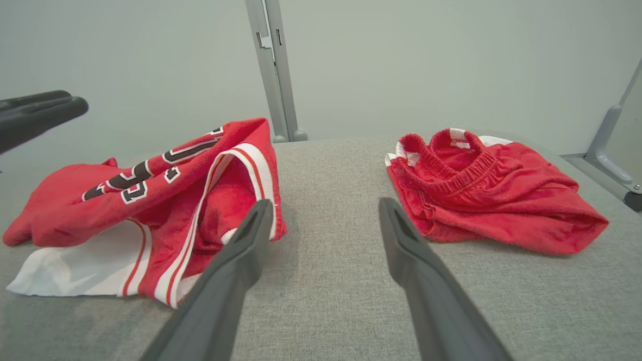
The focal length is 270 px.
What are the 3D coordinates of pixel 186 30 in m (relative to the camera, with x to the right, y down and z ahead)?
(-0.306, -0.342, 0.599)

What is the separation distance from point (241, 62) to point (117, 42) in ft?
0.971

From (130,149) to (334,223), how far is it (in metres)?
0.770

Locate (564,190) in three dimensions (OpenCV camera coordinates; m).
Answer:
(0.211, 0.008, 0.230)

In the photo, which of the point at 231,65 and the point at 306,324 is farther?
the point at 231,65

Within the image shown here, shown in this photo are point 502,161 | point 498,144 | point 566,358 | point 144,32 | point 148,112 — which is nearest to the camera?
point 566,358

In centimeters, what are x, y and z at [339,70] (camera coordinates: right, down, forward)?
(4.6, -27.3, 66.6)

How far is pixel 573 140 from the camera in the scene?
2.561 ft

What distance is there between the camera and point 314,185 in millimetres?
314

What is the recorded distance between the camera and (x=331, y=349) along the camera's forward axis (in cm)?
17.2

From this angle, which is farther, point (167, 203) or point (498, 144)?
point (498, 144)

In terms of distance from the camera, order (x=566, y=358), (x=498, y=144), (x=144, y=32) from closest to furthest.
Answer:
(x=566, y=358) → (x=498, y=144) → (x=144, y=32)

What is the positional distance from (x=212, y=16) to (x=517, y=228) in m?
0.678

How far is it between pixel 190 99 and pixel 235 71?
0.145 meters

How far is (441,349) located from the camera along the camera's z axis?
0.057m

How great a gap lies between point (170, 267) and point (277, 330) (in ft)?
0.312

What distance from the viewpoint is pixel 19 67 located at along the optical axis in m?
0.625

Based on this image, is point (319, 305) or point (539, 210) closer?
point (319, 305)

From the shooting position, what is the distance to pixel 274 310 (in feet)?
0.638

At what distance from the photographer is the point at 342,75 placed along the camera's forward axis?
0.674m

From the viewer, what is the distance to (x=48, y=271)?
0.236 metres

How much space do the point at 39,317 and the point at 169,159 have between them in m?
0.168

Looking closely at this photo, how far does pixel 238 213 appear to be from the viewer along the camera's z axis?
199 millimetres
